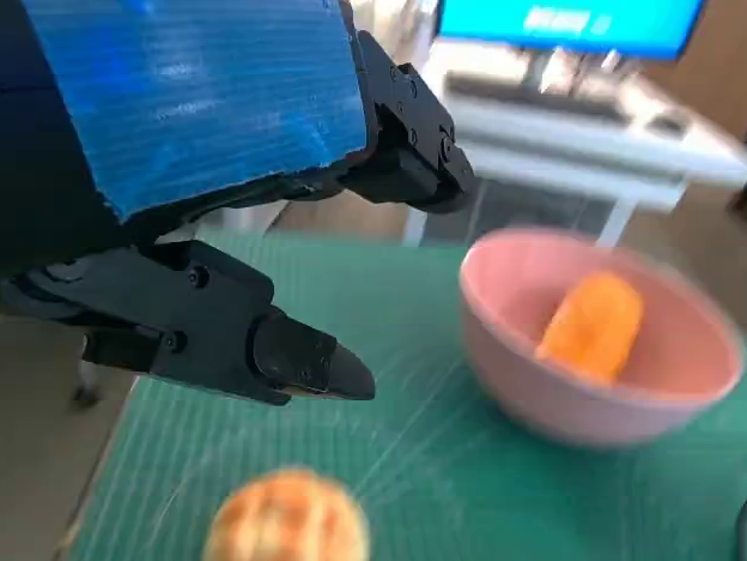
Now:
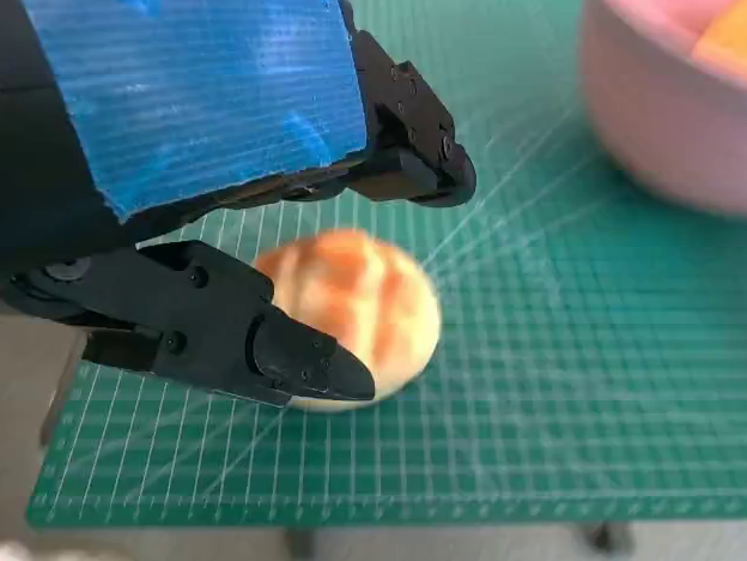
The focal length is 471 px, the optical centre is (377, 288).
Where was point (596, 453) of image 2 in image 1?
out of view
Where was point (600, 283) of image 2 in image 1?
[491, 502]
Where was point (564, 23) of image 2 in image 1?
[456, 282]
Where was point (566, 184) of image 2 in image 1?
[462, 416]
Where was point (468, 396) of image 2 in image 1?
out of view
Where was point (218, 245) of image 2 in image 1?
[188, 480]
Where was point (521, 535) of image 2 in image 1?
out of view
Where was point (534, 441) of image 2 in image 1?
out of view
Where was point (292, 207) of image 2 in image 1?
[250, 444]
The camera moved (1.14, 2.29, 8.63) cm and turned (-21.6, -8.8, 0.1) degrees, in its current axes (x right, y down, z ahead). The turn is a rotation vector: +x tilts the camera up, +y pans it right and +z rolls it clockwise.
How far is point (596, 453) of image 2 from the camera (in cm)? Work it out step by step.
In image 1: out of view, so can't triangulate
Depth by eye ≈ 18.9 cm
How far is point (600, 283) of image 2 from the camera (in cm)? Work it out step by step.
In image 1: (491, 502)
Lens distortion: small
Corrected for the turn = (491, 502) rotated by (21.6, 8.8, -0.1) degrees = (558, 316)
Shift in x = 558 - 600 = -42 px
Pixels from centre = 558 - 377 = 181 px
Depth = (focal length · move right - pixels from centre · move ahead) / shift = (471 · 1.14 - 181 · 8.63) / (-42) = (536.94 - 1562.03) / (-42) = -1025.09 / (-42) = 24.4 cm
